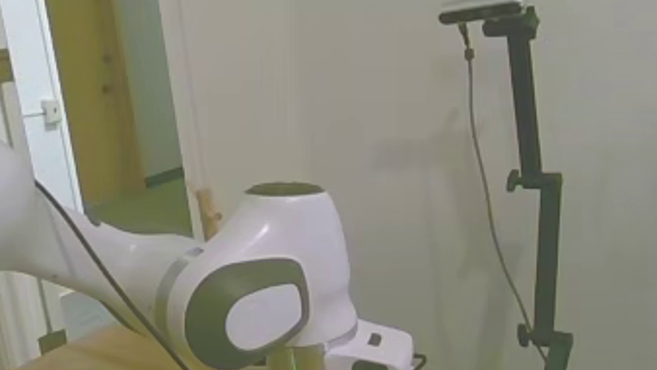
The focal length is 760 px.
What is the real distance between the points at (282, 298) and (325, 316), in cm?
6.5
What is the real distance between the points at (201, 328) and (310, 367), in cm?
12.4
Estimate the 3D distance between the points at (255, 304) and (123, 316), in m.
0.144
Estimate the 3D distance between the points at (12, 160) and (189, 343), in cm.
19.0
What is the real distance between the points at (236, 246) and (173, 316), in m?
0.072
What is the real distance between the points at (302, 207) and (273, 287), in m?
0.073
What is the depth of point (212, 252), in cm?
59.5
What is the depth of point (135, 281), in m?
0.643
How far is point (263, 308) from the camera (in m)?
0.581
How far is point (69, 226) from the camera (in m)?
0.614
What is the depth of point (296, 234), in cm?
61.1
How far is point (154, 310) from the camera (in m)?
0.611
